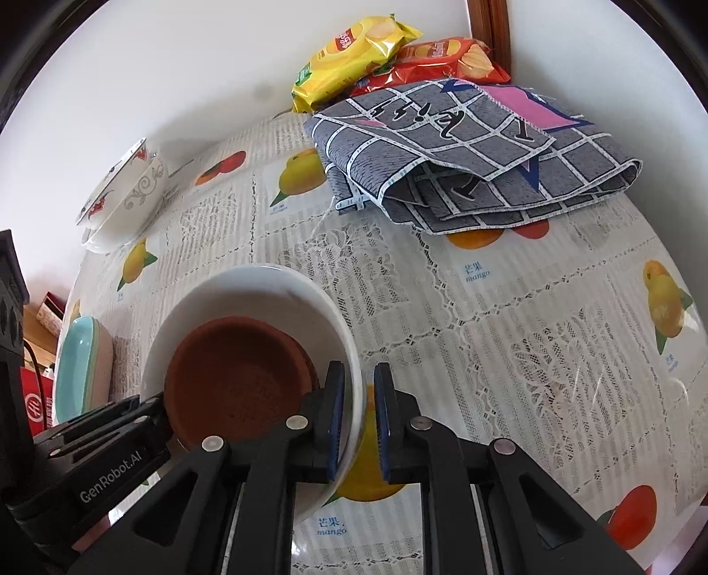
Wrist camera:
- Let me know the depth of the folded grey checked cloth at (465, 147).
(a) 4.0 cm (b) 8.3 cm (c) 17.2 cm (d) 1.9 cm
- (c) 17.2 cm
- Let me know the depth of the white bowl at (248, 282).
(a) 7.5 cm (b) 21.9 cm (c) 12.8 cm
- (c) 12.8 cm
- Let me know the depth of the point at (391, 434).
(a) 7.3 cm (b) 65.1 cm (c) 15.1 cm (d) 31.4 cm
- (a) 7.3 cm
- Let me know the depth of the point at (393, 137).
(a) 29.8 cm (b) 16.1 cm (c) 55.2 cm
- (b) 16.1 cm
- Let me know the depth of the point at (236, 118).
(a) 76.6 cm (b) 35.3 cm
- (b) 35.3 cm
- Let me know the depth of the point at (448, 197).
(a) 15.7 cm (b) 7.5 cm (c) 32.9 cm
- (a) 15.7 cm
